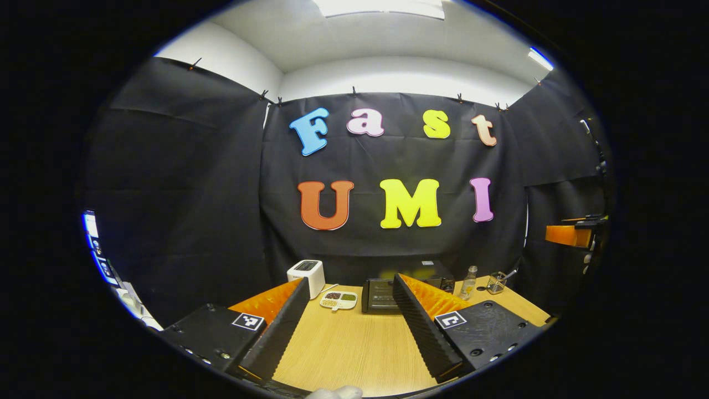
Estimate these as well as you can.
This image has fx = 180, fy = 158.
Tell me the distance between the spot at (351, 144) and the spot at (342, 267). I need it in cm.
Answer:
76 centimetres
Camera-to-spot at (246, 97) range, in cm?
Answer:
71 centimetres
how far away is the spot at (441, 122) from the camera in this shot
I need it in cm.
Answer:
91 centimetres
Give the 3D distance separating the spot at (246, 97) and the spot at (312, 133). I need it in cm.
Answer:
51 centimetres
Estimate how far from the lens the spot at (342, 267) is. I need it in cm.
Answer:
86 centimetres
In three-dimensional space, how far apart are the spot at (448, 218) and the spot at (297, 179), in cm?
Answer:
86 centimetres
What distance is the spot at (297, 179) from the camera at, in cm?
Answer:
95 centimetres
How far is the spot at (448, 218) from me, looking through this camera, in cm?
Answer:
84 centimetres
